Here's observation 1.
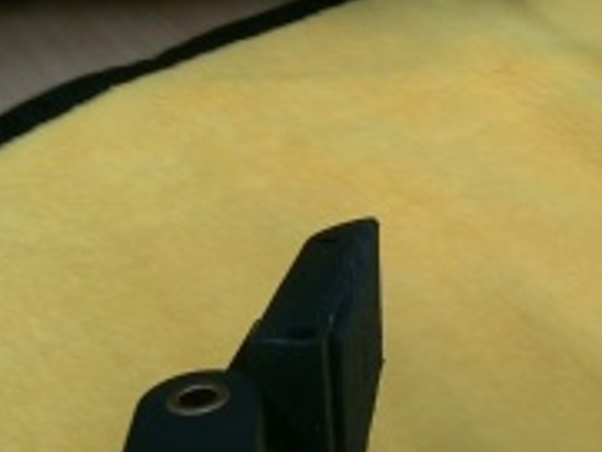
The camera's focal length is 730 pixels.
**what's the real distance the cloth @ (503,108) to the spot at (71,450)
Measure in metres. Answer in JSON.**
{"estimate_m": 0.149}

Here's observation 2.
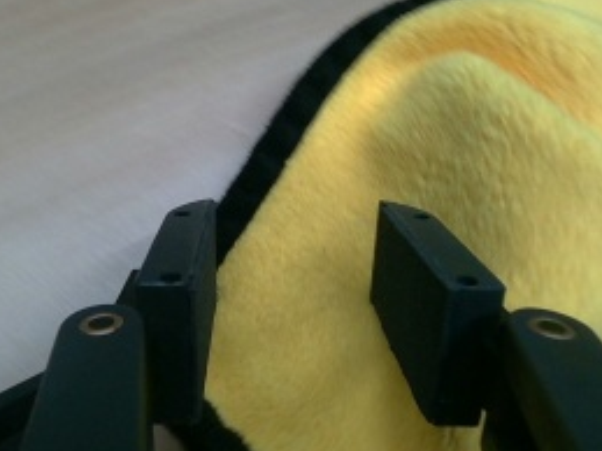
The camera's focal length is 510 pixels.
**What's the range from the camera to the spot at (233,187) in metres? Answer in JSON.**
{"estimate_m": 0.128}

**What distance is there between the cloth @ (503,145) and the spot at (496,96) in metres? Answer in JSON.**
{"estimate_m": 0.015}

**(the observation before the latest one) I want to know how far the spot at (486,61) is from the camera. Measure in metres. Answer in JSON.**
{"estimate_m": 0.231}

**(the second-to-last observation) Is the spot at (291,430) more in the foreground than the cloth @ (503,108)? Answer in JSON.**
{"estimate": true}

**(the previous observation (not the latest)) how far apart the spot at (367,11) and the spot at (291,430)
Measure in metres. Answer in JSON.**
{"estimate_m": 0.195}

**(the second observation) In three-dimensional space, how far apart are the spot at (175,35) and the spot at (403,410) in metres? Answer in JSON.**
{"estimate_m": 0.119}

